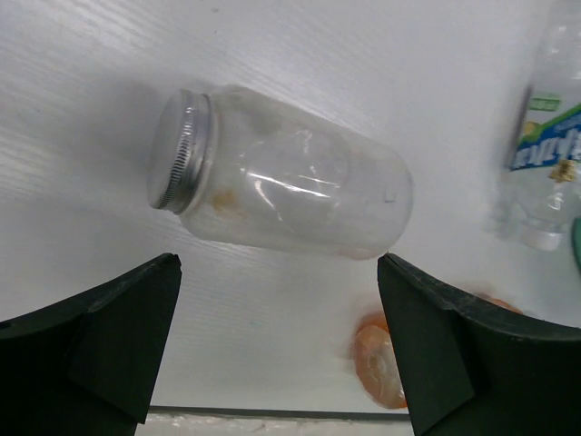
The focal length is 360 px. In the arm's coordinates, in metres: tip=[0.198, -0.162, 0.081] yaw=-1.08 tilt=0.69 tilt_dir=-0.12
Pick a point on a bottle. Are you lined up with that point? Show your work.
Bottle: pixel (543, 176)
Spot straight below the gripper: (229, 212)
Error right in the picture ≈ 0.235 m
Error up in the picture ≈ 0.006 m
Picture right, in the arm's axes = (cos(yaw), sin(yaw)) = (cos(-1.08), sin(-1.08)) = (0.471, -0.882)
Picture up, in the arm's axes = (-sin(yaw), cos(yaw)) = (0.882, 0.471)
Move = error right · picture right + error up · picture up = 0.235 · (0.471, -0.882) + 0.006 · (0.882, 0.471) = (0.116, -0.204) m
New position = tip + move = (0.198, -0.162) + (0.116, -0.204) = (0.314, -0.366) m
Distance to move = √(0.116² + (-0.204)²) = 0.235 m
Lined up (within 0.02 m)? 0.235 ≥ 0.02, so no
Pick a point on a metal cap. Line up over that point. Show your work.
Metal cap: pixel (182, 133)
Spot straight below the gripper: (229, 212)
Error right in the picture ≈ -0.030 m
Error up in the picture ≈ 0.052 m
Picture right, in the arm's axes = (cos(yaw), sin(yaw)) = (cos(-1.08), sin(-1.08)) = (0.471, -0.882)
Picture up, in the arm's axes = (-sin(yaw), cos(yaw)) = (0.882, 0.471)
Move = error right · picture right + error up · picture up = -0.030 · (0.471, -0.882) + 0.052 · (0.882, 0.471) = (0.032, 0.051) m
New position = tip + move = (0.198, -0.162) + (0.032, 0.051) = (0.230, -0.111) m
Distance to move = √(0.032² + 0.051²) = 0.060 m
Lined up to begin with (within 0.02 m)? 0.060 ≥ 0.02, so no
